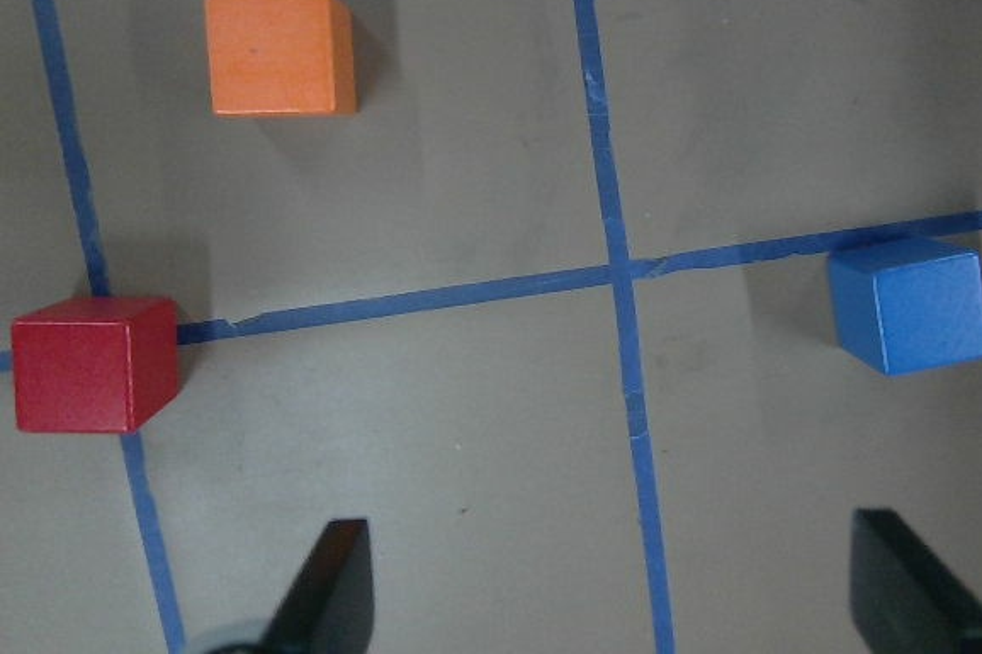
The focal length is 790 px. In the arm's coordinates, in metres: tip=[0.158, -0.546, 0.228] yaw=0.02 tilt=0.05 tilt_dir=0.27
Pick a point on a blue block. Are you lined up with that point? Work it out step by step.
Blue block: pixel (908, 298)
Where the gripper would land: (550, 329)
Error right in the picture ~ 0.153 m
Error up in the picture ~ 0.019 m
Picture right, in the arm's axes = (cos(yaw), sin(yaw)) = (cos(0.02), sin(0.02)) = (1.000, 0.020)
Picture up, in the arm's axes = (-sin(yaw), cos(yaw)) = (-0.020, 1.000)
Move = error right * picture right + error up * picture up = 0.153 * (1.000, 0.020) + 0.019 * (-0.020, 1.000) = (0.153, 0.022) m
Target = tip + move = (0.158, -0.546) + (0.153, 0.022) = (0.311, -0.524) m
Length of the move = sqrt(0.153**2 + 0.022**2) = 0.155 m
Lined up (within 0.02 m)? 0.155 >= 0.02, so no
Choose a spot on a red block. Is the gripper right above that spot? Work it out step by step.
Red block: pixel (95, 357)
Where the gripper would land: (550, 329)
Error right in the picture ~ -0.191 m
Error up in the picture ~ 0.003 m
Picture right, in the arm's axes = (cos(yaw), sin(yaw)) = (cos(0.02), sin(0.02)) = (1.000, 0.020)
Picture up, in the arm's axes = (-sin(yaw), cos(yaw)) = (-0.020, 1.000)
Move = error right * picture right + error up * picture up = -0.191 * (1.000, 0.020) + 0.003 * (-0.020, 1.000) = (-0.191, -0.001) m
Target = tip + move = (0.158, -0.546) + (-0.191, -0.001) = (-0.033, -0.547) m
Length of the move = sqrt((-0.191)**2 + (-0.001)**2) = 0.191 m
Lined up (within 0.02 m)? 0.191 >= 0.02, so no
